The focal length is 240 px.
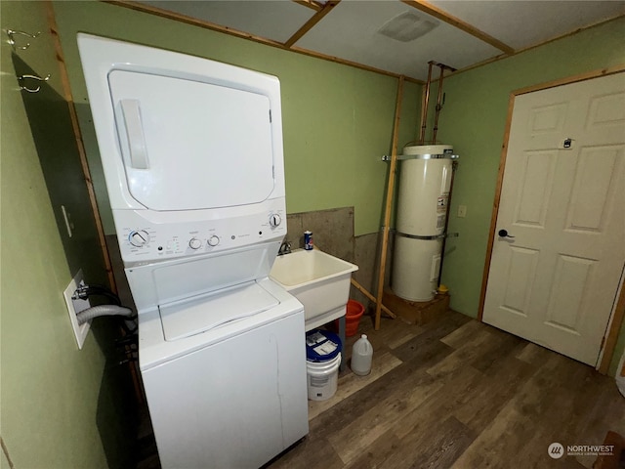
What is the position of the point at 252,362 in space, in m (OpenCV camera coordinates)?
(-0.25, 0.53, 1.00)

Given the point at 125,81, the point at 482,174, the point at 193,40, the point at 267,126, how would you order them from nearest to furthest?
the point at 125,81 < the point at 267,126 < the point at 193,40 < the point at 482,174

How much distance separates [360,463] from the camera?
126cm

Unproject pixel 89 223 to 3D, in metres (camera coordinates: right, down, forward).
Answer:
(-1.16, -0.06, 1.26)

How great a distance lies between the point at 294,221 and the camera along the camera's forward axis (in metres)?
1.98

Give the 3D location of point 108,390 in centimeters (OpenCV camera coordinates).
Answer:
(-96, 73, 115)

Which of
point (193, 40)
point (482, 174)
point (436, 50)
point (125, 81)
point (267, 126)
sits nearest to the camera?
point (125, 81)

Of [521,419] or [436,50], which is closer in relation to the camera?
[521,419]

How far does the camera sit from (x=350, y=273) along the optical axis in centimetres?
160

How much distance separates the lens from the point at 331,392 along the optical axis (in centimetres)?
164

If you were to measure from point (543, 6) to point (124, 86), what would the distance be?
6.91ft

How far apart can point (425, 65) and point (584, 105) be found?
112cm

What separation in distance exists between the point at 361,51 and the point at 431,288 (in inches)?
85.1

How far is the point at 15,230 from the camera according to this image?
2.06 ft

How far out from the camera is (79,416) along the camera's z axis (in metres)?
0.80

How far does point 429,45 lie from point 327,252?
172cm

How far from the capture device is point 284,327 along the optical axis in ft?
3.48

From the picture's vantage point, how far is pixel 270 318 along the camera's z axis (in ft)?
3.33

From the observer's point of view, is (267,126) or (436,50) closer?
(267,126)

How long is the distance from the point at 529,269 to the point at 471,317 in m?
0.73

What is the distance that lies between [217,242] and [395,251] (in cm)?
198

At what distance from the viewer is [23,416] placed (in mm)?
532
